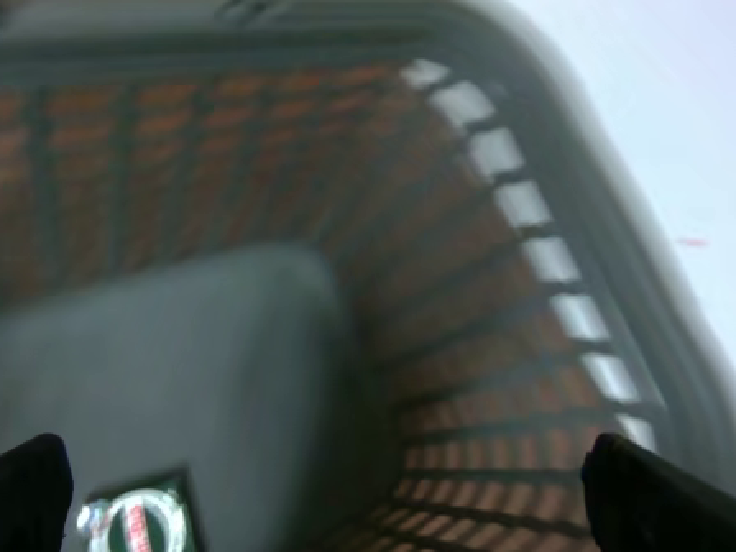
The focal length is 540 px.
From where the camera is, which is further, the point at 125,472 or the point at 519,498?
the point at 125,472

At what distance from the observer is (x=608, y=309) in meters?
0.262

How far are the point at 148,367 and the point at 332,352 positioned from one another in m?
0.146

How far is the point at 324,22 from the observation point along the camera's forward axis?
9.20 inches

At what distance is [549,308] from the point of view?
29.2 cm

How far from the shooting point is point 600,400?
0.912 feet

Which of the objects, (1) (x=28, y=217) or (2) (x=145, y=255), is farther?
(2) (x=145, y=255)

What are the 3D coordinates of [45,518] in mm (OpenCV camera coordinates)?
(-53, 40, 83)

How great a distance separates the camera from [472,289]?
0.336m

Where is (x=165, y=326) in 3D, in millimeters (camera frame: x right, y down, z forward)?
(-151, 37, 385)

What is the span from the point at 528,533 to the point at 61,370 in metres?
0.304

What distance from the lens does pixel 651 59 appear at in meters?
0.507

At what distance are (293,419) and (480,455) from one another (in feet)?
0.463

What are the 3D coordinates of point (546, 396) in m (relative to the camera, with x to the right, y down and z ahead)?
(0.099, 0.068, 0.308)

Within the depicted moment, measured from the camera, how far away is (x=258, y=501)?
14.77 inches

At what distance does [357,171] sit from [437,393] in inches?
6.63

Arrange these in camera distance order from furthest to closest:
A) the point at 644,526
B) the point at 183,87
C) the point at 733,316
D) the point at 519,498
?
the point at 733,316, the point at 519,498, the point at 183,87, the point at 644,526

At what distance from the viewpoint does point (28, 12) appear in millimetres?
168

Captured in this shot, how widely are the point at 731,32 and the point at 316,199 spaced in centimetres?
39.9

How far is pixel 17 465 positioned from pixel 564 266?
0.254 m

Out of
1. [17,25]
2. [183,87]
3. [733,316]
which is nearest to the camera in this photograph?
[17,25]

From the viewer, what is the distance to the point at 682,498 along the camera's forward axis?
0.074 m

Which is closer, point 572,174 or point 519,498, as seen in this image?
point 572,174
